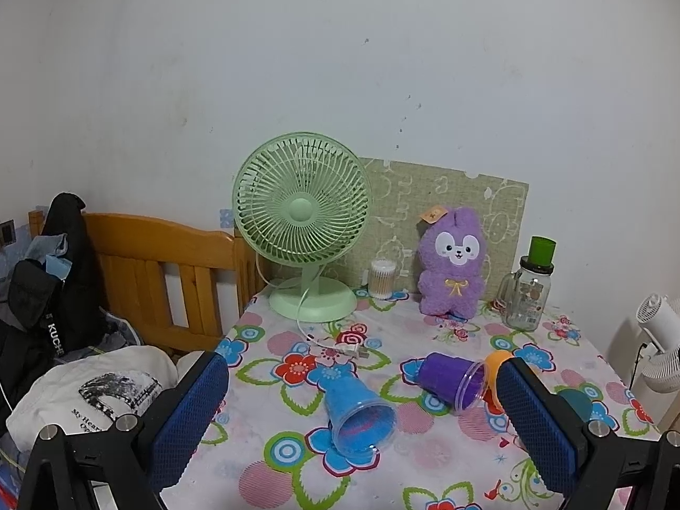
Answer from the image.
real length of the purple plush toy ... 210 mm
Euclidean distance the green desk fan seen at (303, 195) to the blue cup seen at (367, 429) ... 326 mm
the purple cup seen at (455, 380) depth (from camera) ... 365 mm
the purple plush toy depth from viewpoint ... 612 mm
